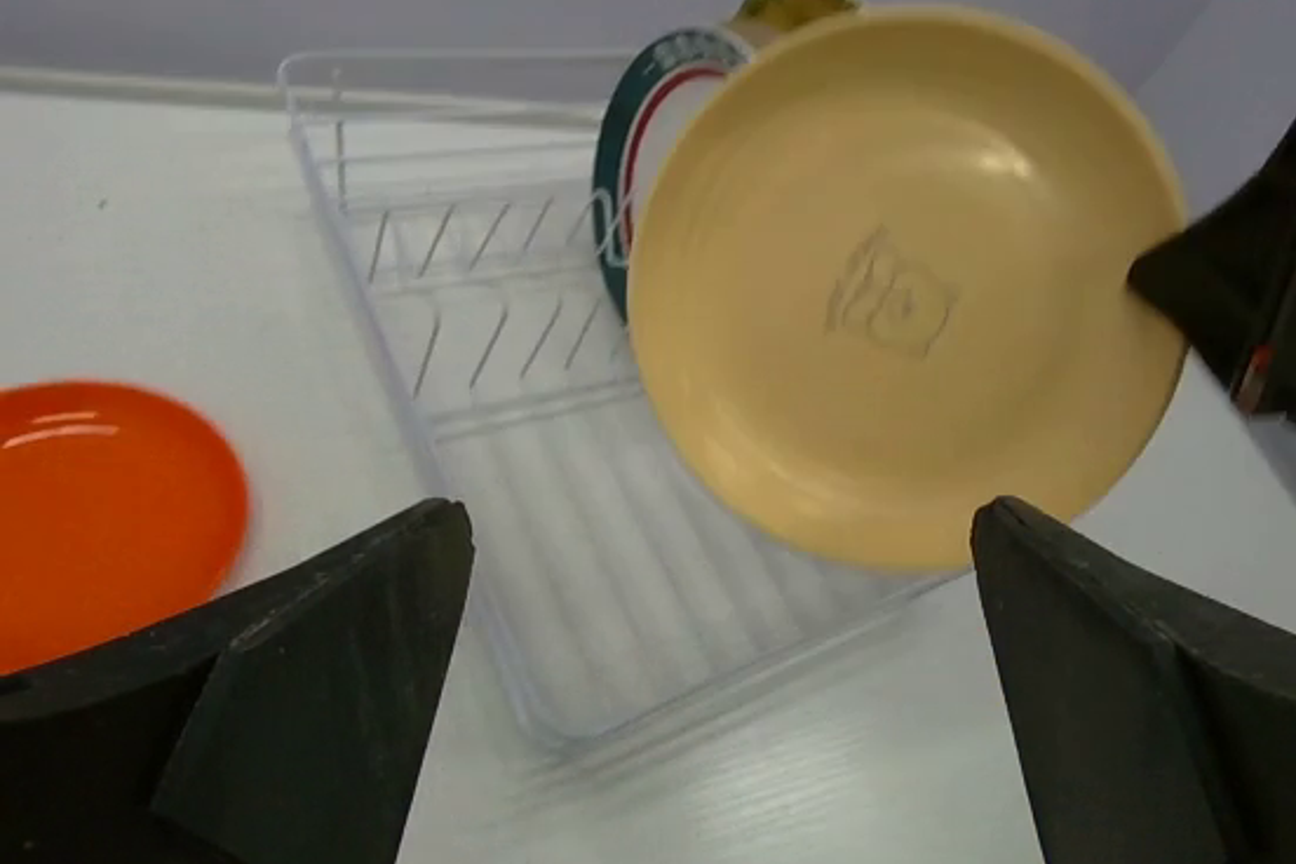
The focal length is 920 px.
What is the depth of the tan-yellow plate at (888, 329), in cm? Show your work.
Real span: about 19.1 cm
Edges: (906, 10), (906, 567)
Span in the image = 567 - 10 = 557 px
Distance from the camera = focal length * real span / span in the image = 920 * 19.1 / 557 = 31.5 cm
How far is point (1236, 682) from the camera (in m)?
0.07
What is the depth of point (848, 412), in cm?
34.3
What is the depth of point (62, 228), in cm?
50.7
